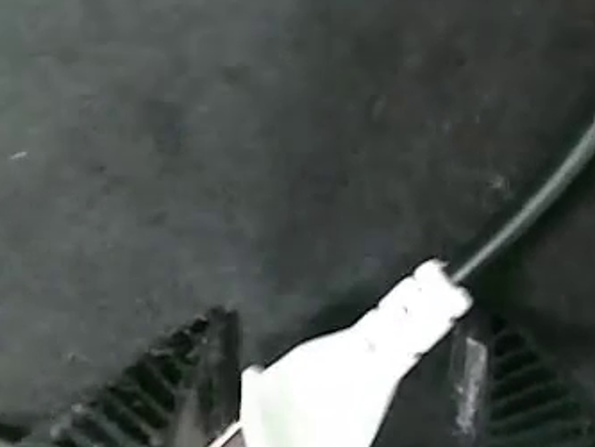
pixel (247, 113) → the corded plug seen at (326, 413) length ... 4.7 centimeters
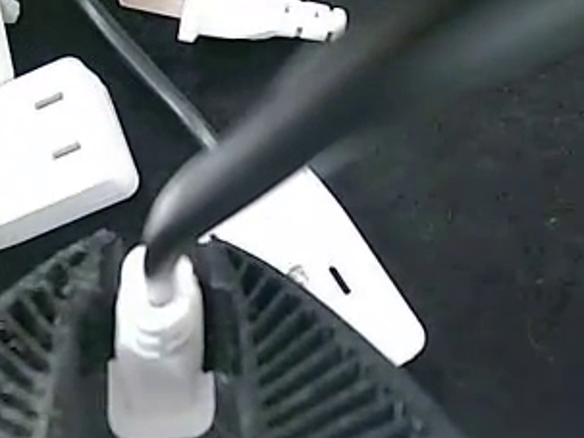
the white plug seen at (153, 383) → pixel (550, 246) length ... 10.6 centimeters
